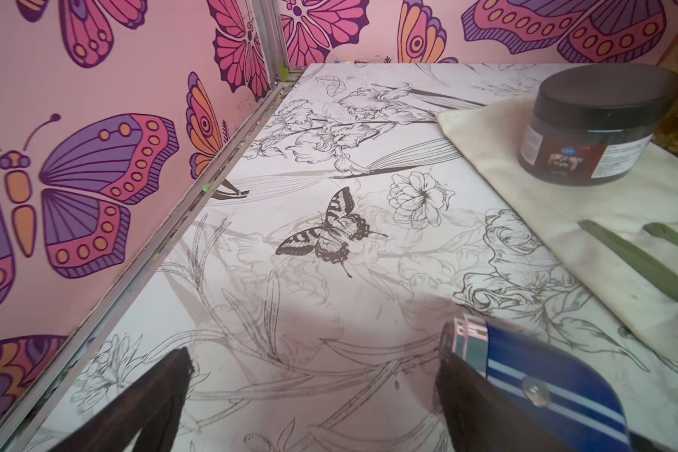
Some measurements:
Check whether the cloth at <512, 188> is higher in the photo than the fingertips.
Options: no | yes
yes

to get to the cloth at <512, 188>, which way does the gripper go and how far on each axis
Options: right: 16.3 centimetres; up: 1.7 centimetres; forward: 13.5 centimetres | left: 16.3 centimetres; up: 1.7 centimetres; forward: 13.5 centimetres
right: 16.3 centimetres; up: 1.7 centimetres; forward: 13.5 centimetres

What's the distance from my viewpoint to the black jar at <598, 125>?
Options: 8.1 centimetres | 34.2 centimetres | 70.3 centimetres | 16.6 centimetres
16.6 centimetres

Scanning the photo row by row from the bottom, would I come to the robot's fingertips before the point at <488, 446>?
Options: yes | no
no

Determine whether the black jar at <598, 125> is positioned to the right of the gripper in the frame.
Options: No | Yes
Yes

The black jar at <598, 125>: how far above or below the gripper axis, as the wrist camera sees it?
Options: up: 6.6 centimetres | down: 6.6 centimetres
up: 6.6 centimetres

